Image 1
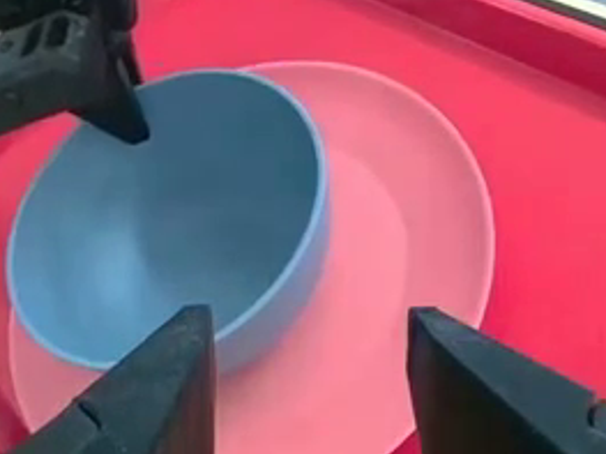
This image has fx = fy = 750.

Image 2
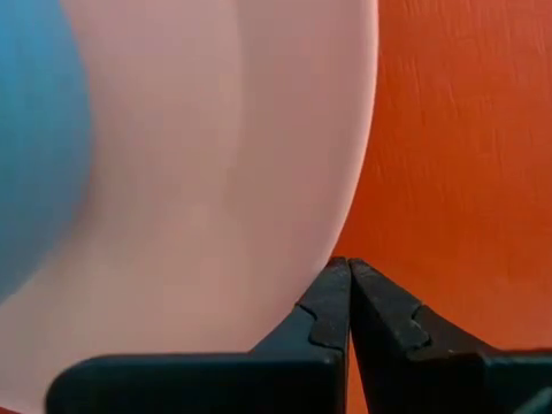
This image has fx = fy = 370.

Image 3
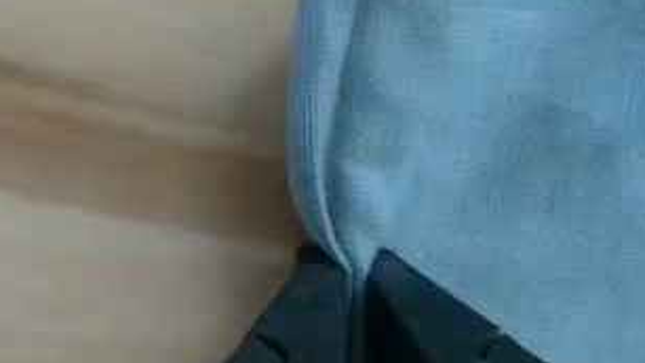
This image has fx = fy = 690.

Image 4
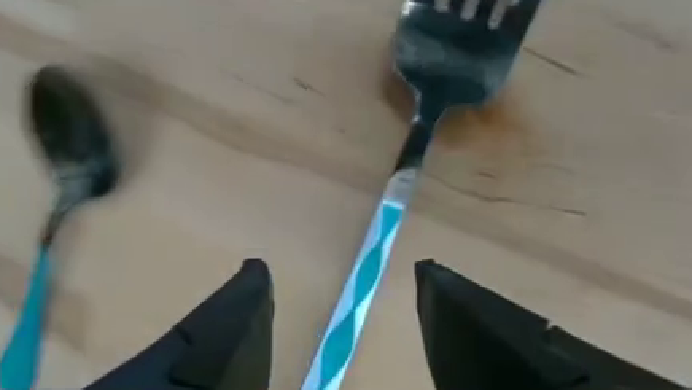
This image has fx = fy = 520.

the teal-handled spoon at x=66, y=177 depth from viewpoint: 165 millimeters
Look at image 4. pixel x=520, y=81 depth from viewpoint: 130 millimeters
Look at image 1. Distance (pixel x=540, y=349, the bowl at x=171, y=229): 181 millimeters
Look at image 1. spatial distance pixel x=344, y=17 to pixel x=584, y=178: 184 millimeters
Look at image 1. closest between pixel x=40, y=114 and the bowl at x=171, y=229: Pixel x=40, y=114
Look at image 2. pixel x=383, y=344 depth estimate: 67 millimeters
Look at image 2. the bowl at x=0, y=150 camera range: 136 millimeters
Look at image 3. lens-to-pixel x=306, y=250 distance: 107 millimeters
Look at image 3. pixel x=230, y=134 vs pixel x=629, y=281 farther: Pixel x=629, y=281
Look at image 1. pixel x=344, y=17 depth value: 462 millimeters
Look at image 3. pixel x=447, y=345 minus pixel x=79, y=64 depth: -36 millimeters
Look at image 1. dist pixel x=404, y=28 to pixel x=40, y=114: 249 millimeters
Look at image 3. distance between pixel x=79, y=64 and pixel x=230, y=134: 27 millimeters
